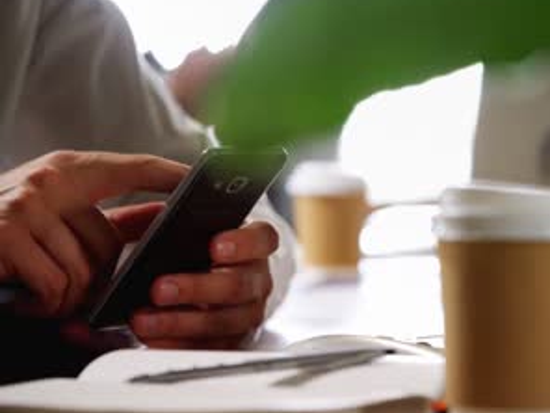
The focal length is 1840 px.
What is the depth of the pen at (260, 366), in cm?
106.5
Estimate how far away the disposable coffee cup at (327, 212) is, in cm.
292.0
